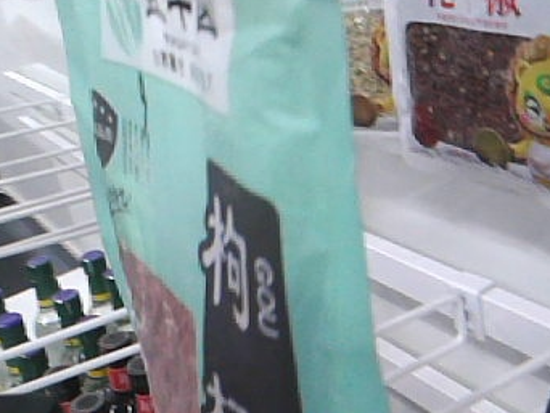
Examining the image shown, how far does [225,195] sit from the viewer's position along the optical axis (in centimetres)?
13.9

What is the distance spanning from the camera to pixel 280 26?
0.115 m

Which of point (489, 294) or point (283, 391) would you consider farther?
point (489, 294)

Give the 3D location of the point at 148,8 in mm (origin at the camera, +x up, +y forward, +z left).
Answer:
(37, 151, 24)

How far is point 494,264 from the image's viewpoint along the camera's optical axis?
0.513 metres

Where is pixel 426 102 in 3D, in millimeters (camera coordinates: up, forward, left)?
(56, 422, -81)

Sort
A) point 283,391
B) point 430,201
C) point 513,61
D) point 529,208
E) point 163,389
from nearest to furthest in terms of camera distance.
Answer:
1. point 283,391
2. point 163,389
3. point 513,61
4. point 529,208
5. point 430,201

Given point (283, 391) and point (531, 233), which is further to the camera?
point (531, 233)

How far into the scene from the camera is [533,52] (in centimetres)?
34.8

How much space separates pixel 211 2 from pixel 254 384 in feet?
0.218

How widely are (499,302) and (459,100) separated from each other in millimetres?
148

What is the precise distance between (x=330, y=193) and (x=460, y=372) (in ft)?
1.658

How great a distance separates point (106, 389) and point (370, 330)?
25.25 inches

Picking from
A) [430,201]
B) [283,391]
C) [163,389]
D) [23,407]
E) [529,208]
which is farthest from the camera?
[430,201]

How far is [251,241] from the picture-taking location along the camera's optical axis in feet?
0.439

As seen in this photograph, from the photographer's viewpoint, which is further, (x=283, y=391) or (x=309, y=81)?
(x=283, y=391)

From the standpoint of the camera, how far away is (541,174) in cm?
38.0

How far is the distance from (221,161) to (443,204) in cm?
42.3

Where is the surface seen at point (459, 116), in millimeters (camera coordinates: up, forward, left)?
(46, 408, -95)

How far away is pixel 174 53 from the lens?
14.7 centimetres

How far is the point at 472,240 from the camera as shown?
0.526 metres

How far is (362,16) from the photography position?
46.8cm

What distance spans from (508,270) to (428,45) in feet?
0.566
